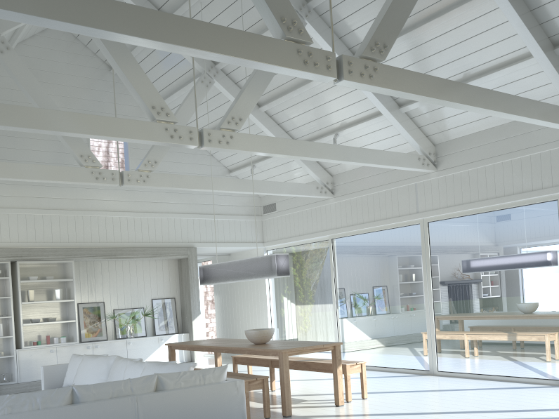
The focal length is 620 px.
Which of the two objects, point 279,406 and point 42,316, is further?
point 42,316

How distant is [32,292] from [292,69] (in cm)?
723

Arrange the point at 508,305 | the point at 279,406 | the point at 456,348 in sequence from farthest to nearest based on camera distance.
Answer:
1. the point at 456,348
2. the point at 508,305
3. the point at 279,406

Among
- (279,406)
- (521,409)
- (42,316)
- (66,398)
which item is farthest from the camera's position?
(42,316)

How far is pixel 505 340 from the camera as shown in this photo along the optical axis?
8364 millimetres

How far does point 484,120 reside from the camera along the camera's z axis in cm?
868

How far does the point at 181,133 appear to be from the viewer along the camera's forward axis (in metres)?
6.94

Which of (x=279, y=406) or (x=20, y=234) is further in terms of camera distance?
(x=20, y=234)

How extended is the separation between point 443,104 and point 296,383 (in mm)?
5002

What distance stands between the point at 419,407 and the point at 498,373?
85.8 inches

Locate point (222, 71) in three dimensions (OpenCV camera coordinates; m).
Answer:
(-0.92, -2.19, 10.30)

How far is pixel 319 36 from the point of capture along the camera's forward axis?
842cm

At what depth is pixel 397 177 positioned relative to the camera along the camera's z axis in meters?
10.1

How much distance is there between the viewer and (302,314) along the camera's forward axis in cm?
1201

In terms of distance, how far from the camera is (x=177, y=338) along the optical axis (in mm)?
11567

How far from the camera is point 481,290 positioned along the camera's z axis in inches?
343

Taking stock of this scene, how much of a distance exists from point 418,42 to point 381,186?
110 inches

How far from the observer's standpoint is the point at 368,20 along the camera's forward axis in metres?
8.19

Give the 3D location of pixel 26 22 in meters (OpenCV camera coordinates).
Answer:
(-1.52, -1.11, 3.87)

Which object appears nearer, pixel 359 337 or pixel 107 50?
pixel 107 50

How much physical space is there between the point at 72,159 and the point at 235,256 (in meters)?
4.40

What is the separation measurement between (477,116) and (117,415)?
6239 mm

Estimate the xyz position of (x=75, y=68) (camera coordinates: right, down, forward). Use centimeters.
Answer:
(-357, -244, 1121)
